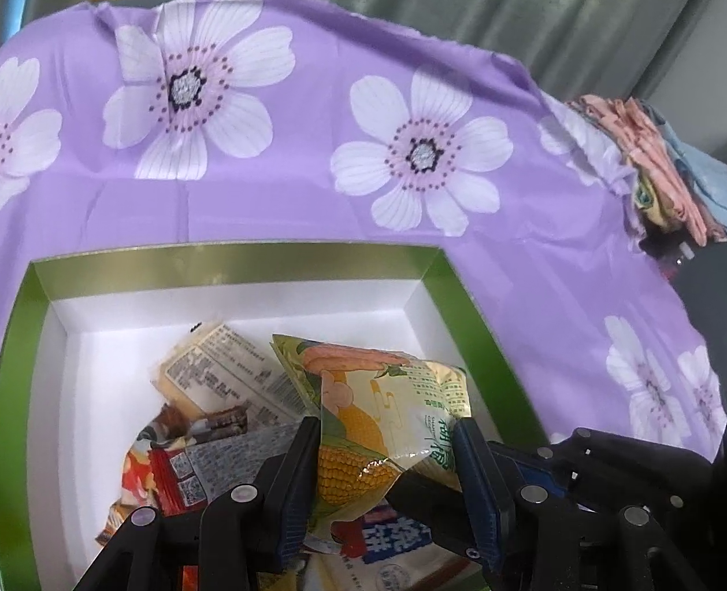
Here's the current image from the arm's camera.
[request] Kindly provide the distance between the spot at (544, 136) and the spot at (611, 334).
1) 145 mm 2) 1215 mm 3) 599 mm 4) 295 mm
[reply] 4) 295 mm
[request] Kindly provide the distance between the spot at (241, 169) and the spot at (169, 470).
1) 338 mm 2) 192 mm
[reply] 1) 338 mm
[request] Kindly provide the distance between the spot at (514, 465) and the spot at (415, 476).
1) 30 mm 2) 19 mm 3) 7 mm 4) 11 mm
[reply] 1) 30 mm
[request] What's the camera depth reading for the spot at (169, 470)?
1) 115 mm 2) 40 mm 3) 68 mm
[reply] 1) 115 mm
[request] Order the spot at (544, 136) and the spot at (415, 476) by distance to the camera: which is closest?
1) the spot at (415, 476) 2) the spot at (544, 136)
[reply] 1) the spot at (415, 476)
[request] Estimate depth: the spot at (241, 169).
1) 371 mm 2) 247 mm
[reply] 1) 371 mm
